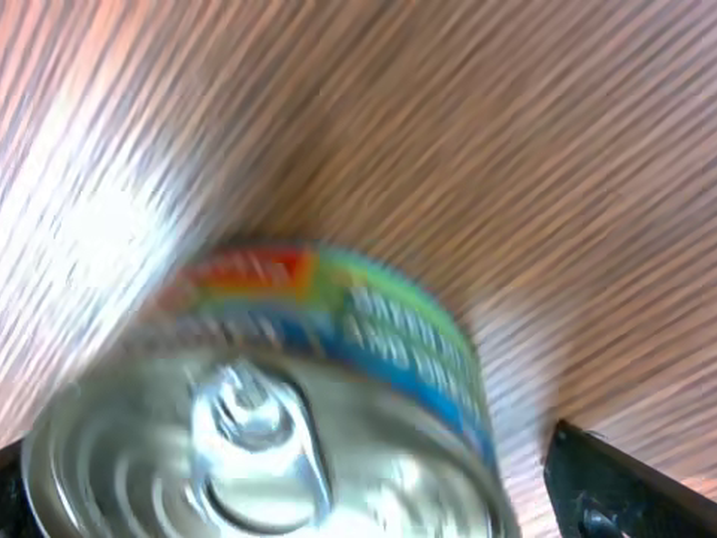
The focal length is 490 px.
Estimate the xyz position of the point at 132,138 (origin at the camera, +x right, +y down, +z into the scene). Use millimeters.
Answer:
(-38, -22, 79)

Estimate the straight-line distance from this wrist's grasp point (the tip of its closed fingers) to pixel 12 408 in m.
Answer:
0.080

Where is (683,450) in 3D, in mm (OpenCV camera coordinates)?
(61, 34, 96)

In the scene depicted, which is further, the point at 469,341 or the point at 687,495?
the point at 469,341

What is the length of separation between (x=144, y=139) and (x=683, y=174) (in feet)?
0.273

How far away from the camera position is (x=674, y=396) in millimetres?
91

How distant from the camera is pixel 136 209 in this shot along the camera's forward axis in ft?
0.278

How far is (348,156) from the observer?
0.077 m

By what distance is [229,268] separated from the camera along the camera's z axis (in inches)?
3.12

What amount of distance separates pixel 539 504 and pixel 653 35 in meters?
0.090

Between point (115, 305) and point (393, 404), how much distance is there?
62 mm

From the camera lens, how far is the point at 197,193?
0.269 feet

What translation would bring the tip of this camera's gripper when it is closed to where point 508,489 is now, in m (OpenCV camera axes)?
(0.040, 0.012, 0.011)

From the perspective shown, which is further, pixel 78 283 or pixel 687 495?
pixel 78 283

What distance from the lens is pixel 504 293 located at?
8.5 cm

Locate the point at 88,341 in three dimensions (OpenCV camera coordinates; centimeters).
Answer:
(-5.9, 1.6, 10.0)

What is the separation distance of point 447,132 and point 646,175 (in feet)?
0.096

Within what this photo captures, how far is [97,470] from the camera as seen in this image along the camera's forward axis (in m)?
0.070

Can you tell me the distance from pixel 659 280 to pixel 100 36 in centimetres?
9.6

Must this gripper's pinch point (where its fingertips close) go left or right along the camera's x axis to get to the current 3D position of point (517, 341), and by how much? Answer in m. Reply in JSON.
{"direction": "right", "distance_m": 0.037}

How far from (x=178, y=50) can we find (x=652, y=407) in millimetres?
102

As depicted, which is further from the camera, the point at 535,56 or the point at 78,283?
the point at 78,283

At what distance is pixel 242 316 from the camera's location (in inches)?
2.73

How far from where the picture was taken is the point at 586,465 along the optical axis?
0.085 metres

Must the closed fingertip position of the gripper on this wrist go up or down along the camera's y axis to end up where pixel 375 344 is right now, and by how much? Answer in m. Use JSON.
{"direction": "up", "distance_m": 0.024}
